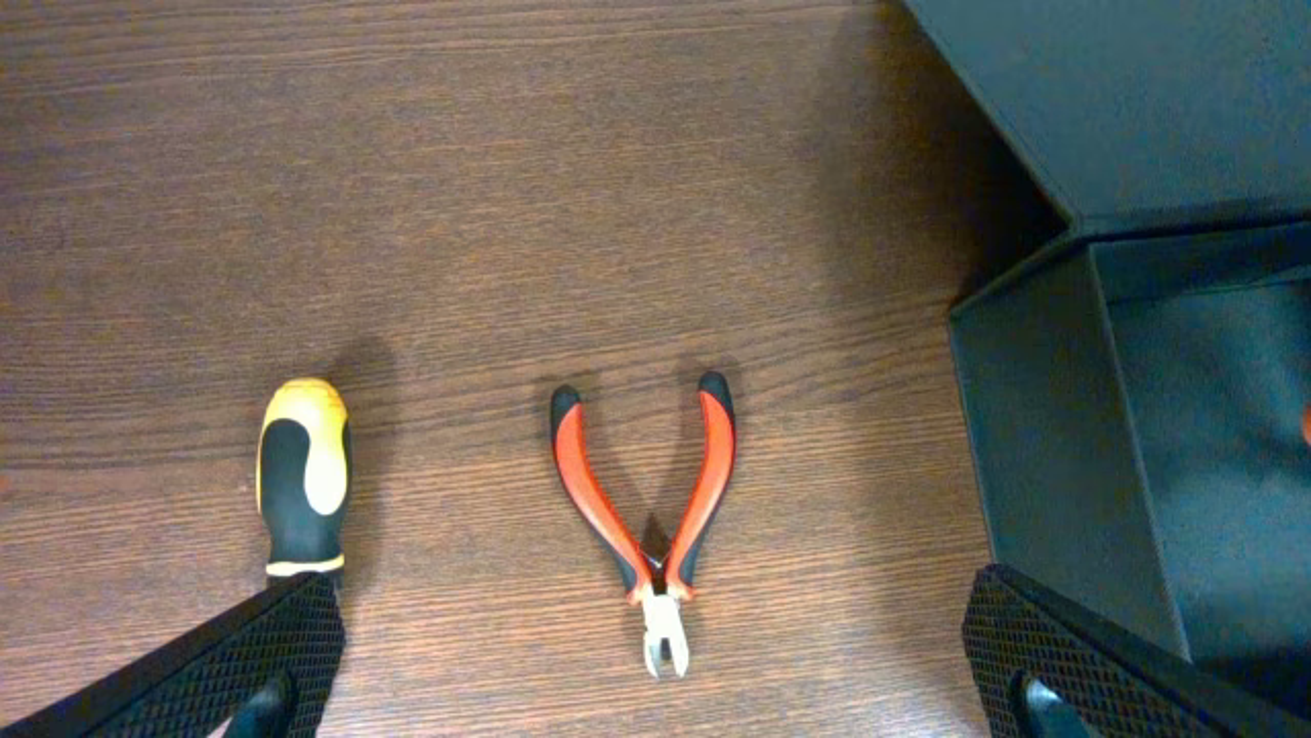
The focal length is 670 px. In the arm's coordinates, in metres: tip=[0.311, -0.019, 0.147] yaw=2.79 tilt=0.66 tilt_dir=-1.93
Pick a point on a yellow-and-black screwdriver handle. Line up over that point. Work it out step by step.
Yellow-and-black screwdriver handle: pixel (302, 468)
Spot straight below the gripper: (651, 549)
Offset right in the image ≈ -0.117 m
Offset up in the image ≈ 0.026 m
Image right, in the arm's axes = (cos(yaw), sin(yaw)) = (cos(2.79), sin(2.79)) = (-0.939, 0.344)
Image up, in the arm's axes = (-sin(yaw), cos(yaw)) = (-0.344, -0.939)
Move = offset right * image right + offset up * image up = -0.117 * (-0.939, 0.344) + 0.026 * (-0.344, -0.939) = (0.101, -0.065) m
Goal = tip + move = (0.311, -0.019) + (0.101, -0.065) = (0.412, -0.084) m
Length of the move = sqrt(0.101^2 + (-0.065)^2) = 0.120 m
Already lined up (within 0.02 m)? 0.120 >= 0.02, so no
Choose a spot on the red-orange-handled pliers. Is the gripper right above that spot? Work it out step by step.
Red-orange-handled pliers: pixel (658, 593)
Spot straight below the gripper: (651, 549)
Offset right in the image ≈ 0.003 m
Offset up in the image ≈ -0.016 m
Image right, in the arm's axes = (cos(yaw), sin(yaw)) = (cos(2.79), sin(2.79)) = (-0.939, 0.344)
Image up, in the arm's axes = (-sin(yaw), cos(yaw)) = (-0.344, -0.939)
Move = offset right * image right + offset up * image up = 0.003 * (-0.939, 0.344) + (-0.016) * (-0.344, -0.939) = (0.003, 0.016) m
Goal = tip + move = (0.311, -0.019) + (0.003, 0.016) = (0.314, -0.003) m
Length of the move = sqrt(0.003^2 + 0.016^2) = 0.016 m
Lined up (within 0.02 m)? 0.016 < 0.02, so yes
